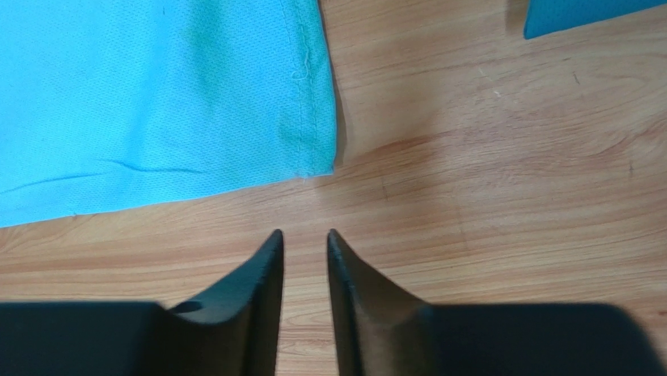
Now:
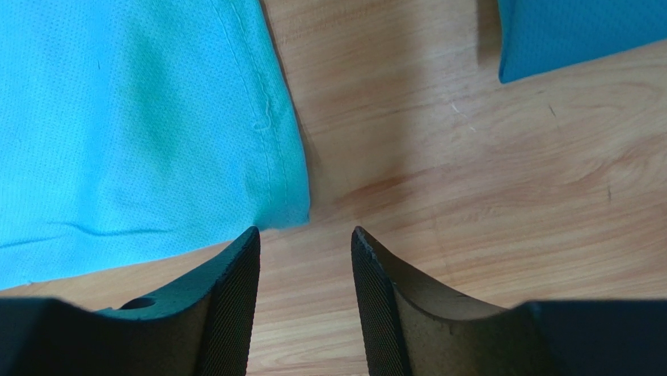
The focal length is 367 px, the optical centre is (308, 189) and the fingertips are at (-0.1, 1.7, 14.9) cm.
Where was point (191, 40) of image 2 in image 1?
out of view
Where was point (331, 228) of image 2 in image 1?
[354, 184]
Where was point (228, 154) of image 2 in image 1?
[266, 102]
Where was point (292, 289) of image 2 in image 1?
[311, 245]
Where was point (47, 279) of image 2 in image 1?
[90, 213]
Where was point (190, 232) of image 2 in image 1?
[222, 175]
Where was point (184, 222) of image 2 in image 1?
[218, 165]
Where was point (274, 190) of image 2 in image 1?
[304, 138]
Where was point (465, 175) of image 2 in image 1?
[487, 140]
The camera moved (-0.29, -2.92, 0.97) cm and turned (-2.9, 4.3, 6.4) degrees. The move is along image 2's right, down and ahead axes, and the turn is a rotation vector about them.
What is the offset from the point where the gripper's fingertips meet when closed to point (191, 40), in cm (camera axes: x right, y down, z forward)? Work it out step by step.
In image 1: out of view, so can't triangulate
Estimated depth ≈ 13.0 cm
Right of the camera = (x − centre x) × depth / focal length = (191 − 308) × 13.0 / 367 = -4.1 cm
Down from the camera = (y − centre y) × depth / focal length = (40 − 189) × 13.0 / 367 = -5.3 cm
Offset = (right, down, depth) − fingertips = (-4.1, -5.3, 13.0) − (-0.1, 1.7, 14.9) = (-4.0, -7.0, -1.9) cm
Between the fingers? no
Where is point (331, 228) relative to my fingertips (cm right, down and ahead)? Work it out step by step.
In image 1: (354, 184)
Lens distortion: small
Corrected for the turn = (354, 184) rotated by (2.9, -4.3, -6.4) degrees = (324, 162)
Parallax in y = 162 − 228 = -66 px
Pixels from centre = 162 − 189 = -27 px
Depth = (focal length × move down − pixels from centre × move ahead) / parallax = (367 × (-2.92) − (-27) × 0.97) / (-66) = (-1071.64 − (-26.19)) / (-66) = -1045.45 / (-66) = 15.8 cm
Right of the camera = (x − centre x) × depth / focal length = (331 − 308) × 15.8 / 367 = 1.0 cm
Down from the camera = (y − centre y) × depth / focal length = (228 − 189) × 15.8 / 367 = 1.7 cm
Offset = (right, down, depth) − fingertips = (1.0, 1.7, 15.8) − (-0.1, 1.7, 14.9) = (1.1, 0.0, 0.9) cm
Between the fingers? maybe
